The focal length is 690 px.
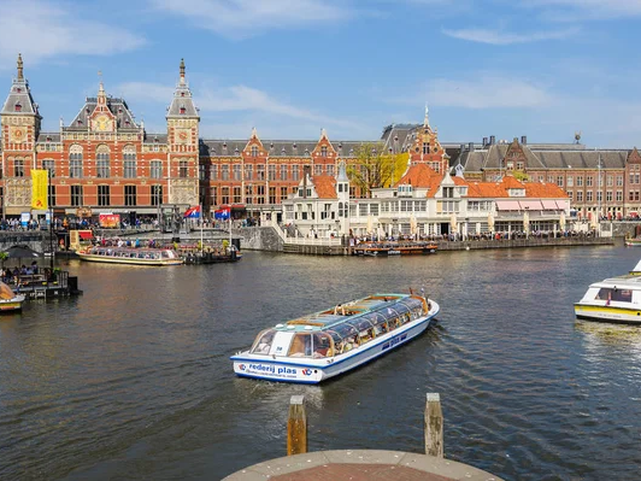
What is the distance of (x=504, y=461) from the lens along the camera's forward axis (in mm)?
20141

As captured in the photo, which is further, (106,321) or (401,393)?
(106,321)

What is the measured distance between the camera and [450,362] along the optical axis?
30.8m

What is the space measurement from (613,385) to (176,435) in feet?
55.6

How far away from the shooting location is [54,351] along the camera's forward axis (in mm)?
32951

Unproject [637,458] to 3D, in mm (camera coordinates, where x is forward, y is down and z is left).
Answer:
(20364, 6428, -9355)

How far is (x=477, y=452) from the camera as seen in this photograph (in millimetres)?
20698

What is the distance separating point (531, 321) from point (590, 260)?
135ft

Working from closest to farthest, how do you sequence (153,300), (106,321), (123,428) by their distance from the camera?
(123,428), (106,321), (153,300)

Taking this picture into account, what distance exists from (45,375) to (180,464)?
11.3 meters

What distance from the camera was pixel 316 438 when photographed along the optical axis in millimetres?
21905

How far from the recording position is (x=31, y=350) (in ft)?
109

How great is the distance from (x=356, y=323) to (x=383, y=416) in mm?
7192

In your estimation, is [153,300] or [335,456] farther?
[153,300]

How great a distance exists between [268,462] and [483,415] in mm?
10740

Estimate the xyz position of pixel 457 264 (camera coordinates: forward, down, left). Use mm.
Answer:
(73130, 2563, -14502)

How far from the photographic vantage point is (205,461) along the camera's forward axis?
66.7ft

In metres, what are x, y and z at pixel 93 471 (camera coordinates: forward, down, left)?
(19.66, 6.63, 6.51)

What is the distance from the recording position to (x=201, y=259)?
262 feet

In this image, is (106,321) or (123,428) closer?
(123,428)

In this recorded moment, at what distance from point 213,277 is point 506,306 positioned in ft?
96.2

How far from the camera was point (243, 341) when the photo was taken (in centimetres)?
3459

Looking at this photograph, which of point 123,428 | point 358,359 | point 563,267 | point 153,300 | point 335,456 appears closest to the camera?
point 335,456
